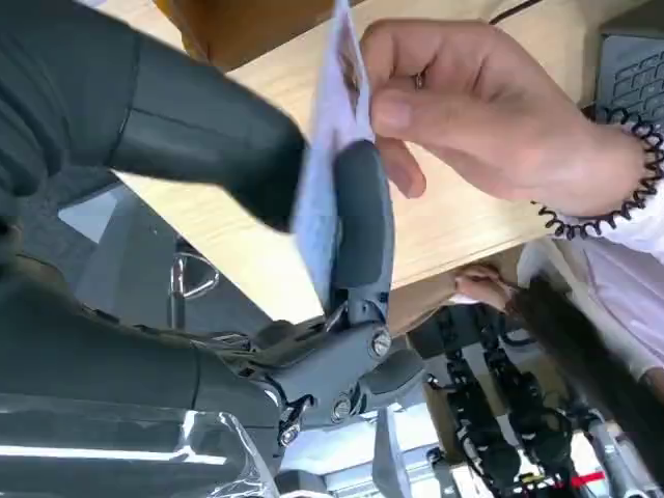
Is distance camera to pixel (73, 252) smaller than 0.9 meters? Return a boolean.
False

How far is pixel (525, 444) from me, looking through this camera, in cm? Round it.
160 centimeters

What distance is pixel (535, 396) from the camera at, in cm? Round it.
173 centimeters

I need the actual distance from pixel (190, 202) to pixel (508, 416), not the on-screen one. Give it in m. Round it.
1.68 meters

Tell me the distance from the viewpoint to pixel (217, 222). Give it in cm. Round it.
43 centimeters

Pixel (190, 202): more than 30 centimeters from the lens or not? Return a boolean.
True

